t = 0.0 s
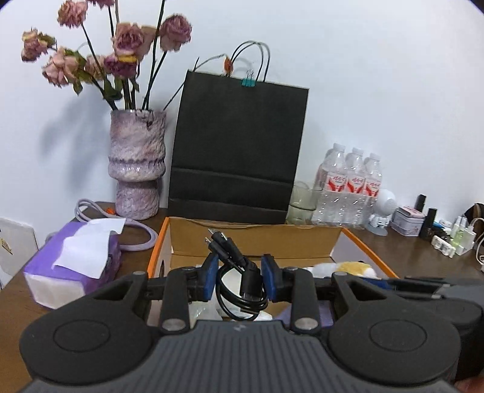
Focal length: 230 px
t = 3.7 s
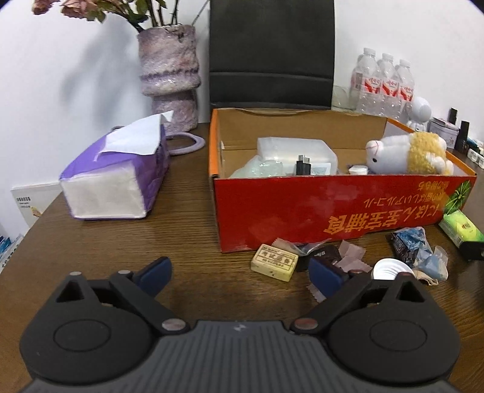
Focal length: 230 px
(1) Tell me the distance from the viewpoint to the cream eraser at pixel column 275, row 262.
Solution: 16 cm.
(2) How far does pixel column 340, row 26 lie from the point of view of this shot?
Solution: 40 cm.
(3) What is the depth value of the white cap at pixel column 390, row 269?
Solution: 14 cm.
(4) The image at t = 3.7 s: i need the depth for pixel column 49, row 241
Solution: 19 cm.
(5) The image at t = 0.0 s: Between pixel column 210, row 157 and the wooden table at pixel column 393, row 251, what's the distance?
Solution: 53 cm.
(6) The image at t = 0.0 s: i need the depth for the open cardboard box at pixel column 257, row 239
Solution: 39 cm.
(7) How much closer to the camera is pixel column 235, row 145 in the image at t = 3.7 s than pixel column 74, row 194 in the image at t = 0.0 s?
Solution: 18 cm.
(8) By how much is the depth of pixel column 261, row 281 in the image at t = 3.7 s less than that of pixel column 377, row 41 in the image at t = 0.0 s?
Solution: 29 cm.
